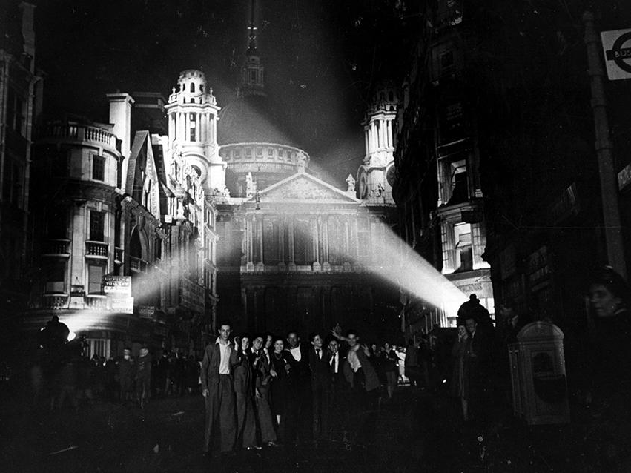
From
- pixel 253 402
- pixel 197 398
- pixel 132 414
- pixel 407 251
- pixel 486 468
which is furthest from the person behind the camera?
pixel 407 251

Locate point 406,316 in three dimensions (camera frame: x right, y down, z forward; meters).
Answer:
(7.19, 6.34, 53.00)

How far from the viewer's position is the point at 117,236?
33.2 meters

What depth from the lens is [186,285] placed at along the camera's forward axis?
45.6 meters

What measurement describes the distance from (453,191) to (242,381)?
27.0 metres

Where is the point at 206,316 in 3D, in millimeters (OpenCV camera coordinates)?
(-9201, 6733, 57115)

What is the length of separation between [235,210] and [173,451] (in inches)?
2429

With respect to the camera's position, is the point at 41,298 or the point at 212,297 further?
the point at 212,297

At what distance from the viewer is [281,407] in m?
11.7

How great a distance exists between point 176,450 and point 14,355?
17.8 metres

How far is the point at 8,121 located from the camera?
86.5ft

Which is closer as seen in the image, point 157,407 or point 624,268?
point 624,268

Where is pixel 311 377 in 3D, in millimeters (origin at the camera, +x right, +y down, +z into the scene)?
(-66, 2552, 12183)

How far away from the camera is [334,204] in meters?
71.5

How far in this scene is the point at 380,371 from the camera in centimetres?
1888

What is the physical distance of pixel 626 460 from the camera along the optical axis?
641 centimetres

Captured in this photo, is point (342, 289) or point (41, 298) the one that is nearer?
point (41, 298)

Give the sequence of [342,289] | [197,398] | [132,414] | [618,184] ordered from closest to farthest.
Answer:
[618,184]
[132,414]
[197,398]
[342,289]

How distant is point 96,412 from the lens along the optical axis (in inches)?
770

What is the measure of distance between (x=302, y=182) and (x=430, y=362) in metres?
51.0

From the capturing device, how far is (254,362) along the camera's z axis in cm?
1117

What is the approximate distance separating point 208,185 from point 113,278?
4538 cm

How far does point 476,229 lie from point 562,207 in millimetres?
17689
